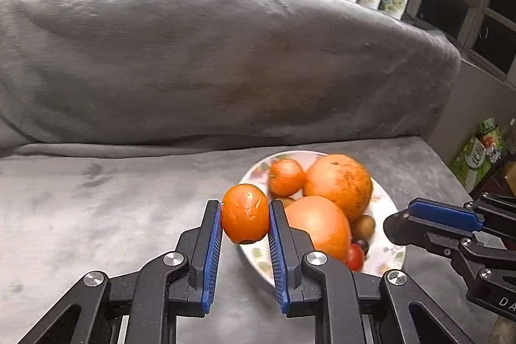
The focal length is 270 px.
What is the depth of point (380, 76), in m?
0.33
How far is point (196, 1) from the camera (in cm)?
20.6
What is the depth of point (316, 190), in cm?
23.7
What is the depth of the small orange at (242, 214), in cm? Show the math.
Physical span ≈ 2.1 cm
Edges: (220, 214), (269, 214)
Span in the image = 269 − 220 = 49 px
Distance from the camera = focal length × physical span / span in the image = 270 × 2.1 / 49 = 11.6 cm
